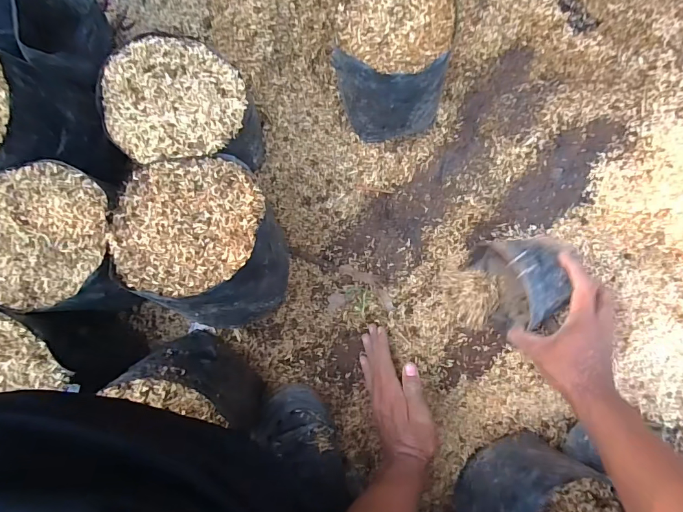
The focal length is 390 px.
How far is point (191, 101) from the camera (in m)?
0.425
